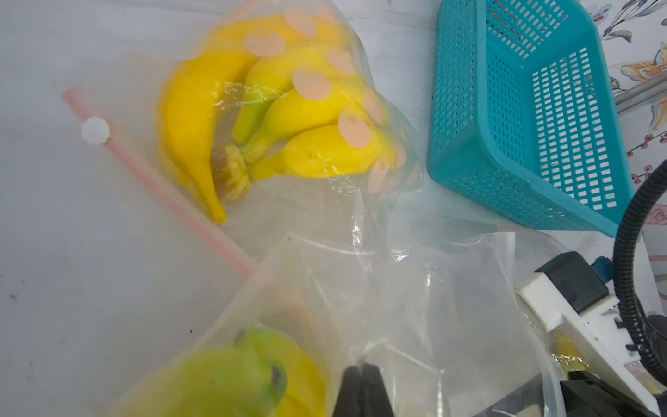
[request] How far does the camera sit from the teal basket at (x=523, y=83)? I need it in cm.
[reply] 48.7
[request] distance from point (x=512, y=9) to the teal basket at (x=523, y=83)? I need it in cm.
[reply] 10.7
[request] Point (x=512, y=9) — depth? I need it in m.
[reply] 0.438
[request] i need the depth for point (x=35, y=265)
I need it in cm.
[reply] 18.8
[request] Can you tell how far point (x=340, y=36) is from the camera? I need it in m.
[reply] 0.239
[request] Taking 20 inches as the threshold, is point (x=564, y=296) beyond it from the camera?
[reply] No.
